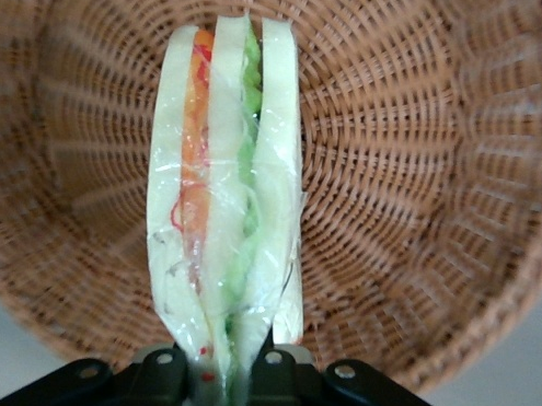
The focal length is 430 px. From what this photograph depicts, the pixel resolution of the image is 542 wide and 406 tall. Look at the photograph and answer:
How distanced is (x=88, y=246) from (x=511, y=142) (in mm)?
225

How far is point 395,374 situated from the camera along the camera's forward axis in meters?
0.20

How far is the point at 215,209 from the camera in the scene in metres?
0.13

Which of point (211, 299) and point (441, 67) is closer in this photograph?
point (211, 299)

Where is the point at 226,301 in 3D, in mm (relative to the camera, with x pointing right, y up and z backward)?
(-13, -28, -124)

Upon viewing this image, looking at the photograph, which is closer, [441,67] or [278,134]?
[278,134]

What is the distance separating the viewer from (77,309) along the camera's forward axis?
0.774ft

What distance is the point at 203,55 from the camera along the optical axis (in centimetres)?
15.1

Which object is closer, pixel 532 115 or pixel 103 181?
pixel 532 115

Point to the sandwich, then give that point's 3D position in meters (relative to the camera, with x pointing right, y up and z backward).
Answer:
[227,195], at (-0.013, 0.002, -0.130)

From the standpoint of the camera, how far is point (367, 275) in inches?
9.00

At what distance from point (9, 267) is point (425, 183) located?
219mm

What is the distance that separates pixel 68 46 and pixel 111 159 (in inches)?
2.38

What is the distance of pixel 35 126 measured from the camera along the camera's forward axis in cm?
22.8

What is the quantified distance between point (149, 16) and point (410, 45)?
12.1 centimetres

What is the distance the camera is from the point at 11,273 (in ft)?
0.73

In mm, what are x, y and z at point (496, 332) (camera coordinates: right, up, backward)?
(96, -55, -183)

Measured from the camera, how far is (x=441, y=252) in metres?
0.21
